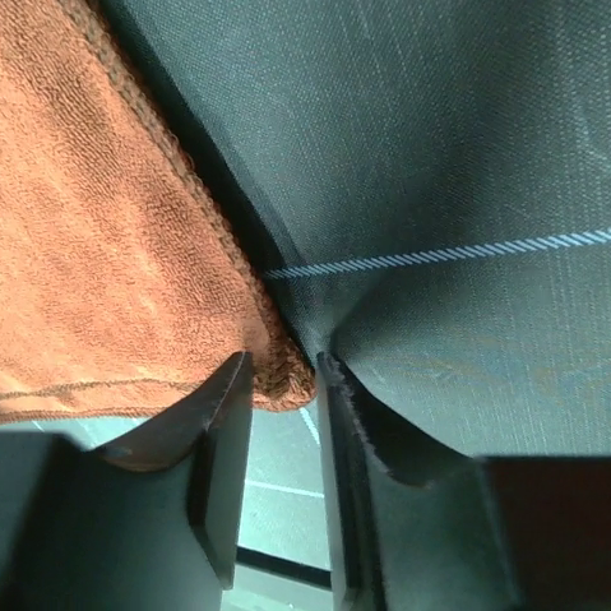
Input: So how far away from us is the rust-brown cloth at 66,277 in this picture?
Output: 16.8 cm
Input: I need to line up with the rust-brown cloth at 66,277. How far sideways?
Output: left 7.3 cm
